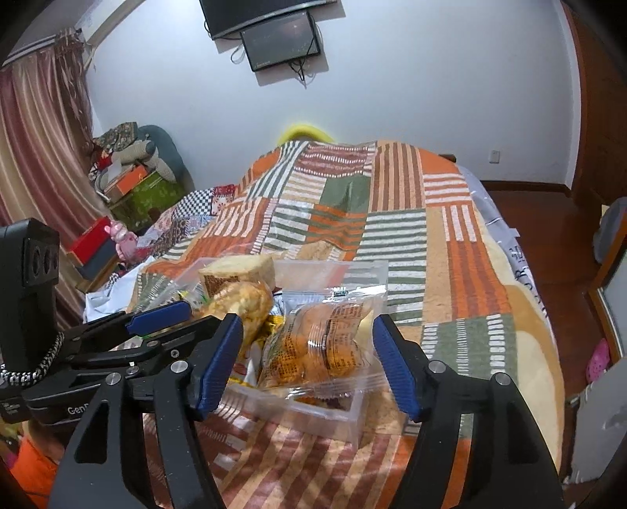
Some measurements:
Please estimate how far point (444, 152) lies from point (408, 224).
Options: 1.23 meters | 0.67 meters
1.23 meters

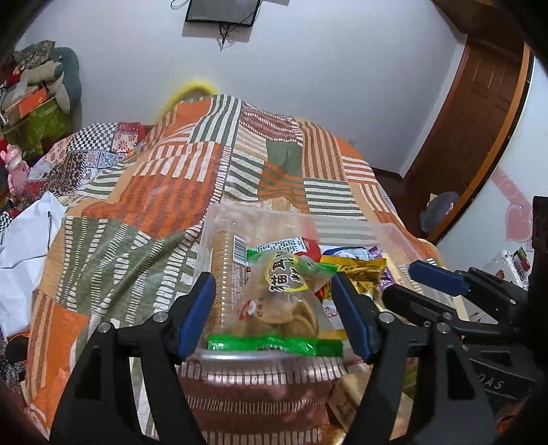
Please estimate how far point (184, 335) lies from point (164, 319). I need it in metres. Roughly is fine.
0.01 meters

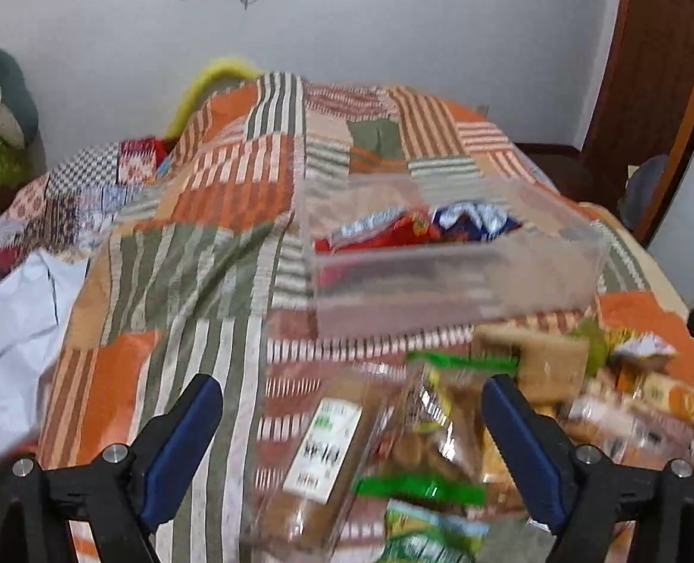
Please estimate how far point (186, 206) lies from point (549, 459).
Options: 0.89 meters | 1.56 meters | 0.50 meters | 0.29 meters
0.50 meters

